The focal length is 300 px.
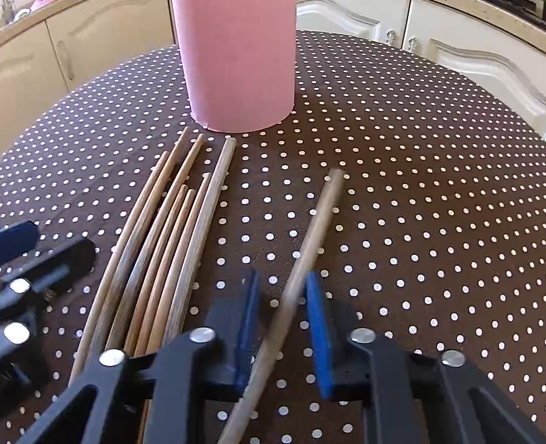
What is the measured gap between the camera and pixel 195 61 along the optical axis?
0.166 meters

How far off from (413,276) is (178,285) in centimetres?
11.2

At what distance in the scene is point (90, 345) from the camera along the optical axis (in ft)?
0.362

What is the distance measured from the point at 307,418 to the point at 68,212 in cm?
17.9

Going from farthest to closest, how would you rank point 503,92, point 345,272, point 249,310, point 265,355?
point 503,92, point 345,272, point 265,355, point 249,310

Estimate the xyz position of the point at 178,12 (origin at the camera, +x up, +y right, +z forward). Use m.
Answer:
(0.127, -0.060, 0.143)

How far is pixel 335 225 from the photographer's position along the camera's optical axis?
0.153m

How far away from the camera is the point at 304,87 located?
23.8cm

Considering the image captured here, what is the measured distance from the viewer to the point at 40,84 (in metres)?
0.612

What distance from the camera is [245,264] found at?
141 millimetres

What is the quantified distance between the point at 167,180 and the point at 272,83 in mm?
92

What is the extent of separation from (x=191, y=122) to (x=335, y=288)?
15.9cm

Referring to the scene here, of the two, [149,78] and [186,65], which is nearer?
[186,65]

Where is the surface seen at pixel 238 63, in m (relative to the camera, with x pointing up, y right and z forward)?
(0.096, -0.022, 0.162)

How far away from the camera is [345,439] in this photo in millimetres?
92

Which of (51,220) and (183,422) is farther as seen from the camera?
(51,220)

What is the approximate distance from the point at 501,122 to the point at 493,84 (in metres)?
0.302

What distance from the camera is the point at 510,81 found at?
1.208 feet

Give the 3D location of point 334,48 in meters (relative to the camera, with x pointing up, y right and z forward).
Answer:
(0.201, 0.071, 0.299)

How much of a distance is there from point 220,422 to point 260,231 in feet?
0.308

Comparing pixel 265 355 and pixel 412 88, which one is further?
pixel 412 88

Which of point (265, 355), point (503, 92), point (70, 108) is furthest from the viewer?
point (503, 92)

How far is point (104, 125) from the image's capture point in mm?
216
